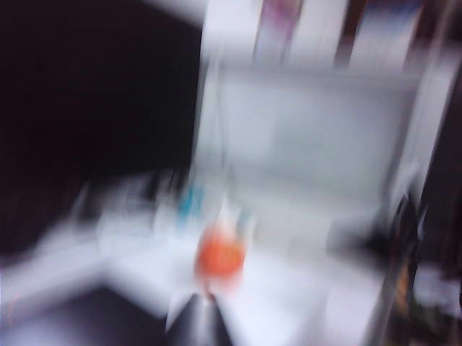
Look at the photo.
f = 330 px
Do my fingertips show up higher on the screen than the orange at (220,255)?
No.
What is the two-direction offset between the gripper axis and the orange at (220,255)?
Left: 1.8 cm, then down: 25.7 cm.
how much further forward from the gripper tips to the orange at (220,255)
About 29.5 cm.
